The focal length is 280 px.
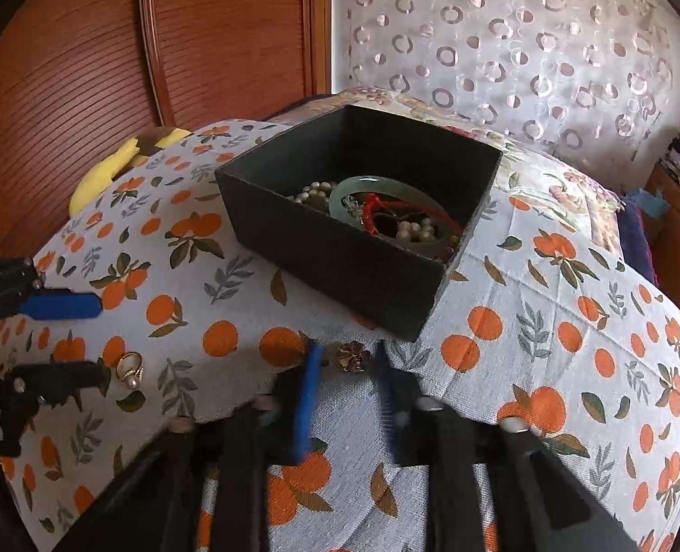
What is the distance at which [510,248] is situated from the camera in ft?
0.57

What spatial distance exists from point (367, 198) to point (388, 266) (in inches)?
2.68

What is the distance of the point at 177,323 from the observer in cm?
14.1

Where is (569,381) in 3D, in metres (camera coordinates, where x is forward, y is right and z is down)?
(0.110, 0.127, 0.058)

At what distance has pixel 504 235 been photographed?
0.18 metres

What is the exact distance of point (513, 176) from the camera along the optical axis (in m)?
0.76

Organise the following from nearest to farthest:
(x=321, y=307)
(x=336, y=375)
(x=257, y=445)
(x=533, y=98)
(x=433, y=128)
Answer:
(x=257, y=445)
(x=336, y=375)
(x=321, y=307)
(x=433, y=128)
(x=533, y=98)

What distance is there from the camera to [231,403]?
0.11 metres

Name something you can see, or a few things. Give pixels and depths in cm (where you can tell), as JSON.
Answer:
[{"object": "green bangle", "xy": [348, 190]}, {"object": "wooden headboard", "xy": [72, 85]}, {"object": "ring", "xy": [130, 365]}, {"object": "box", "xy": [348, 255], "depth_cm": 11.2}]

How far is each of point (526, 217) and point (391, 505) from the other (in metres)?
0.23

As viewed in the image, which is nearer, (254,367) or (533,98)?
(254,367)

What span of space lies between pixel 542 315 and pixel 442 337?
0.232 ft

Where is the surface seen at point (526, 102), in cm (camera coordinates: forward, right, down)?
(126.1, 118.1, -112.1)

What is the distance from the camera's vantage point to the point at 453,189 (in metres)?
0.18

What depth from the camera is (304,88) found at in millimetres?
1077

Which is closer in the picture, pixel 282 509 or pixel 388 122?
pixel 282 509

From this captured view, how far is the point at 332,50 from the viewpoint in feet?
5.56

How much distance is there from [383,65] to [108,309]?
2.19 meters
